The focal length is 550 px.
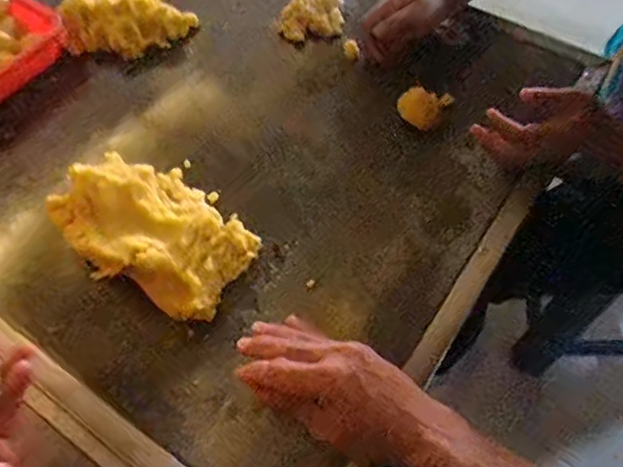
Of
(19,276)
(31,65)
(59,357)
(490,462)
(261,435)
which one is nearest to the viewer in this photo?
(490,462)

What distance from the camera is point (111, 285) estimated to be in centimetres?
53.3

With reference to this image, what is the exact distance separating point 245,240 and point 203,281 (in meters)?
0.056

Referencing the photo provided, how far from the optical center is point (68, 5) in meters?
0.631

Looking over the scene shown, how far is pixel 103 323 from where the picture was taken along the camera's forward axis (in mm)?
510

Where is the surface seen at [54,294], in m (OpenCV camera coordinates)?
(-0.238, 0.056, 0.529)

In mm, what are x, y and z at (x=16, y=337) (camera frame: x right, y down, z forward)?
(-256, 90, 500)

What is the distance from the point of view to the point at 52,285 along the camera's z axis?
0.535 m

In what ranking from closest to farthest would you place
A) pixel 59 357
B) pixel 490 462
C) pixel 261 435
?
pixel 490 462 → pixel 261 435 → pixel 59 357

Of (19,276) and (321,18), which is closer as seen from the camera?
(19,276)

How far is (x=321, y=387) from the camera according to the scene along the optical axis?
0.401 m

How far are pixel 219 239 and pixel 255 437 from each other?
0.173 meters

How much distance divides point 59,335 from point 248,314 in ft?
0.549

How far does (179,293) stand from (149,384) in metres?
0.081

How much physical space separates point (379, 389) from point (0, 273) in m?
0.375

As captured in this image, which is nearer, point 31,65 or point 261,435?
point 261,435

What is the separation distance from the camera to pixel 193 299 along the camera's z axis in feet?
1.577

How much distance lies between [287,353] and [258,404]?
64mm

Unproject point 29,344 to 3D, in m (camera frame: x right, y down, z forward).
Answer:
(-0.242, 0.095, 0.495)

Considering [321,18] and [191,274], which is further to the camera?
[321,18]

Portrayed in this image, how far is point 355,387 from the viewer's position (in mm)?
392

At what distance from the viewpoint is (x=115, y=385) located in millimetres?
478

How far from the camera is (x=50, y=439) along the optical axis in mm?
459
